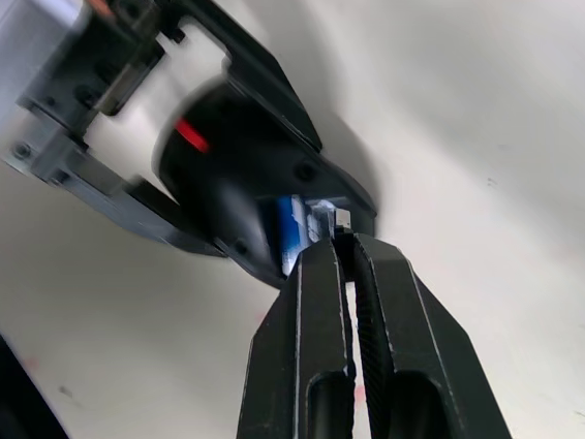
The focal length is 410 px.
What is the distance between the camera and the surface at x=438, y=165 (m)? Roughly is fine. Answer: 0.17m.
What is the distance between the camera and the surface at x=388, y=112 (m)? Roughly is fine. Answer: 0.18m.
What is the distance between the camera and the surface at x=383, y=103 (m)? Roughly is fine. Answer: 0.18m.
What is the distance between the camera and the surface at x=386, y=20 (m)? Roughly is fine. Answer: 0.18m.
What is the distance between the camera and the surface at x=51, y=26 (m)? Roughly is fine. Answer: 0.10m.
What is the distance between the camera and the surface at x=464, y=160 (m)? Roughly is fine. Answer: 0.17m.
